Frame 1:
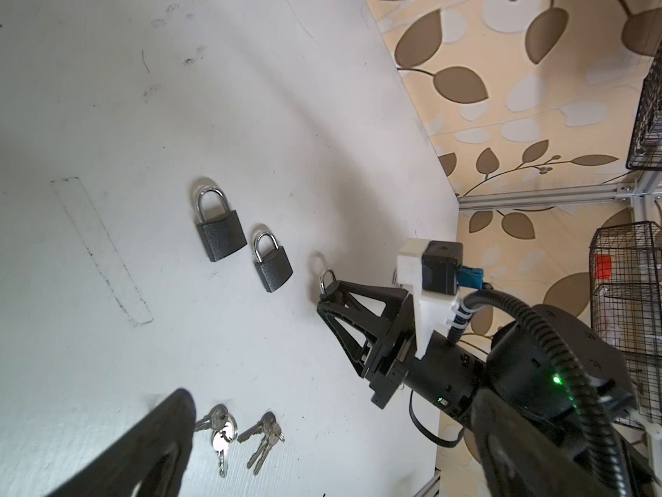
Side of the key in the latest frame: left.
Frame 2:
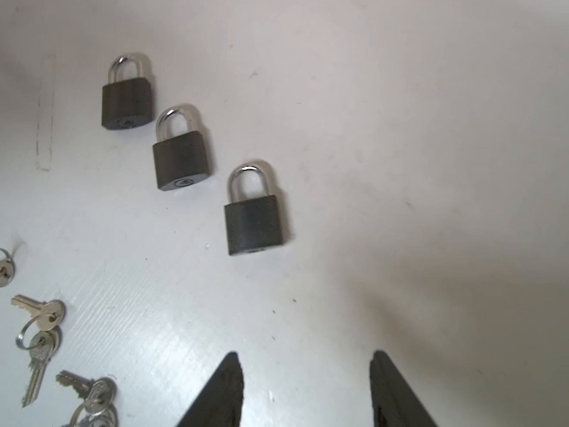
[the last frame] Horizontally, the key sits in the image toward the left.
